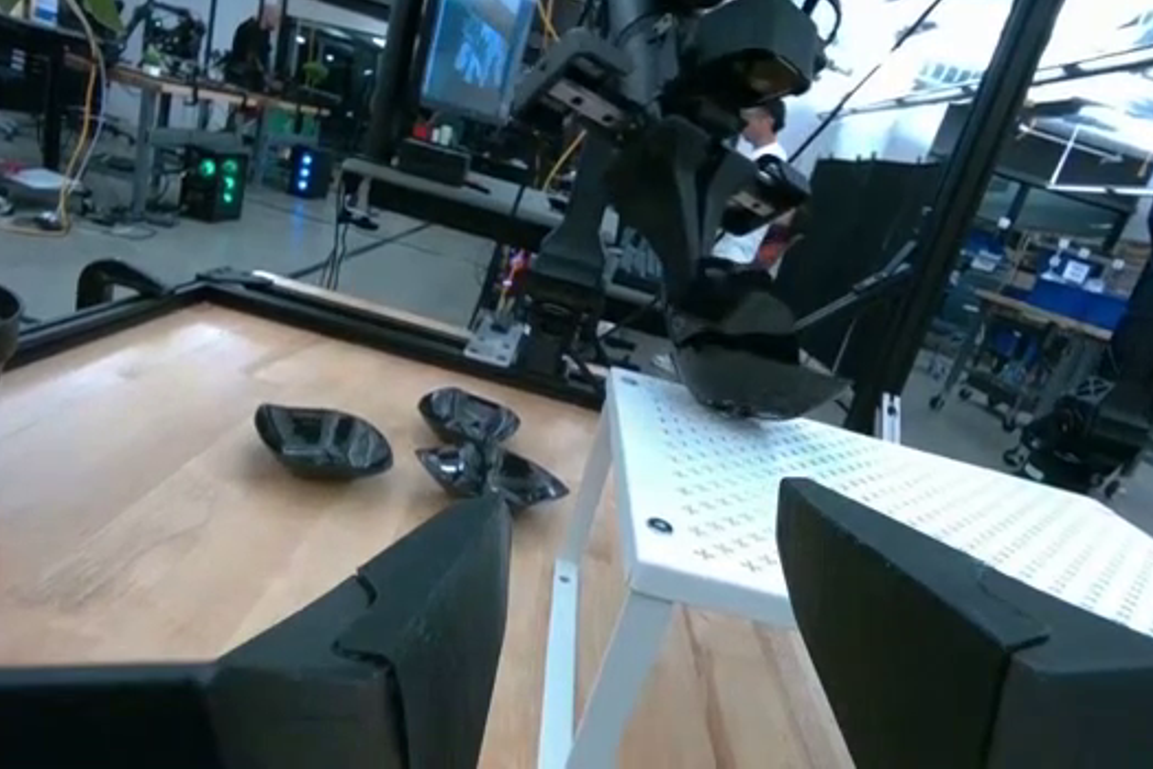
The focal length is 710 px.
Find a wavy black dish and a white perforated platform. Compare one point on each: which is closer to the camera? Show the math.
Wavy black dish: at (330, 447), depth ≈ 47.1 cm
White perforated platform: at (706, 462), depth ≈ 31.3 cm
Depths: 31.3 < 47.1
Closer: white perforated platform
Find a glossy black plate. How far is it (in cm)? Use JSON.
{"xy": [471, 471], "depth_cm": 49.8}
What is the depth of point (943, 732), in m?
0.07
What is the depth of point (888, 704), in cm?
7.6
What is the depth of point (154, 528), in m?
0.39
